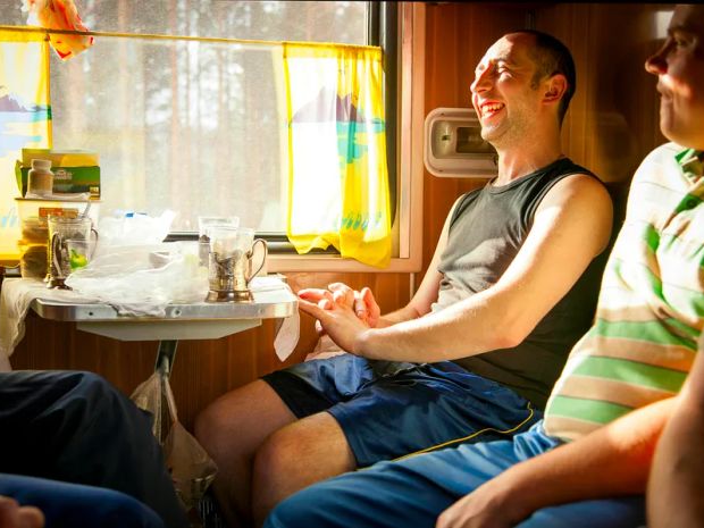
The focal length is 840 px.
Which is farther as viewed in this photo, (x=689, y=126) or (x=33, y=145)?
(x=33, y=145)

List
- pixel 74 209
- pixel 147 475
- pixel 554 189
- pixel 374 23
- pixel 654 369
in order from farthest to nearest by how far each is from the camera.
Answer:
pixel 374 23
pixel 74 209
pixel 554 189
pixel 147 475
pixel 654 369

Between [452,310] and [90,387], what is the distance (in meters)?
0.74

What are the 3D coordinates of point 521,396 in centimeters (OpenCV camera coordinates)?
(35, 28, 176)

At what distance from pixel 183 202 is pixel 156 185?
90mm

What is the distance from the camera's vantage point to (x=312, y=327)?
253 cm

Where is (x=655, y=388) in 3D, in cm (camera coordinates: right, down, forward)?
(36, 15, 101)

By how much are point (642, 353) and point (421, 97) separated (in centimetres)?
160

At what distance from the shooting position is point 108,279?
1.82 m

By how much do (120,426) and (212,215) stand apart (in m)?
1.25

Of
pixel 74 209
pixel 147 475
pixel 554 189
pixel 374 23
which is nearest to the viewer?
pixel 147 475

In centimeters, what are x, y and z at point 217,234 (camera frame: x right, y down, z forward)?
(-30, -7, 186)

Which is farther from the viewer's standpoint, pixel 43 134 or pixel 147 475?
pixel 43 134

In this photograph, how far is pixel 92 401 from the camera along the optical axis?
4.16 feet

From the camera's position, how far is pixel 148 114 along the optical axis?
93.7 inches

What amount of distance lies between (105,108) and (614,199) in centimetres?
139

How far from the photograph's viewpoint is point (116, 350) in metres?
2.40

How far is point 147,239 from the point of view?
2.06 m

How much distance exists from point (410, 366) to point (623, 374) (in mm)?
836

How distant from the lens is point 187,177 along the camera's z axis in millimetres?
2414

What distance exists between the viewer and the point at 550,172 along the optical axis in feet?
6.15

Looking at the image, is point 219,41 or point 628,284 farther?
point 219,41

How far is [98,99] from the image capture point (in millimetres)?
2326
